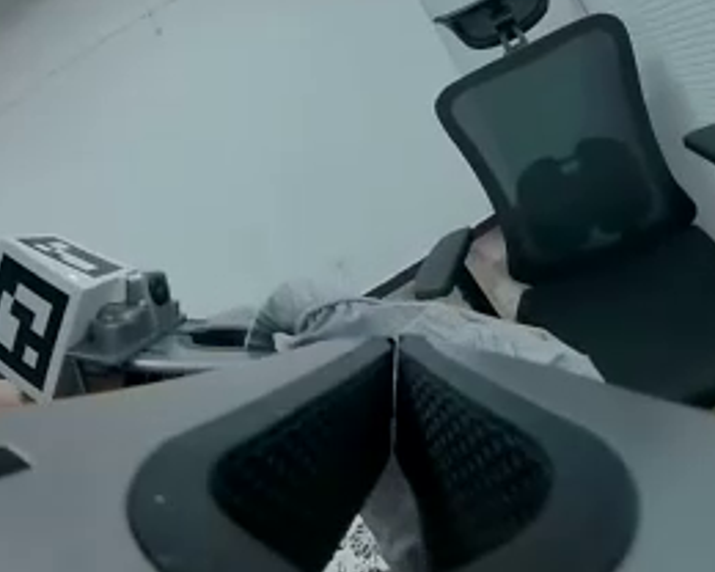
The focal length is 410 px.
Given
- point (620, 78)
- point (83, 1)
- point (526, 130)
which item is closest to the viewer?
point (620, 78)

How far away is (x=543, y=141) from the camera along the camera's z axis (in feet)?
3.007

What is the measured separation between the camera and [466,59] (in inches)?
71.29

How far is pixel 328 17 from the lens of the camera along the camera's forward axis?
196.8 cm

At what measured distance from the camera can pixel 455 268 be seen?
2.418 feet

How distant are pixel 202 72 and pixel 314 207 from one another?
100.1 cm

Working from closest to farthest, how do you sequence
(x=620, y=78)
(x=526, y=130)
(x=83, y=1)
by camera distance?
1. (x=620, y=78)
2. (x=526, y=130)
3. (x=83, y=1)

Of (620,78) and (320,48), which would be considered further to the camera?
(320,48)

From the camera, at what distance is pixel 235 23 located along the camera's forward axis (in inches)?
77.25

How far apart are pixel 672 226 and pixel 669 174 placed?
0.421 ft

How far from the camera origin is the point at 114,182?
222.9cm

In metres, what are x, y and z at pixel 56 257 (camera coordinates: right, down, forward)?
(-0.162, -0.005, 0.207)

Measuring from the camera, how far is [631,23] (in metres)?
0.767

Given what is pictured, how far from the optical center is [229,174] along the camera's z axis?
88.78 inches

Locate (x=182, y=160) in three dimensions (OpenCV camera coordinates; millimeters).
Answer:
(-1001, -652, 2213)

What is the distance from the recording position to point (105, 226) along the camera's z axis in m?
2.309

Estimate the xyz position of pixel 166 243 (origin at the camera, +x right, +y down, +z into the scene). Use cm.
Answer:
(-110.7, -20.0, 236.4)

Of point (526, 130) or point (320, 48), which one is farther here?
point (320, 48)

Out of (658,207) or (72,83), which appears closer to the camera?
(658,207)

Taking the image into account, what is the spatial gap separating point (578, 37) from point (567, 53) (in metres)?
0.051

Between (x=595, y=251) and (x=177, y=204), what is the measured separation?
2.138 m

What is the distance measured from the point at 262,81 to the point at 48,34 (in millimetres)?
1409

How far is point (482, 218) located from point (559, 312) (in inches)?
64.33
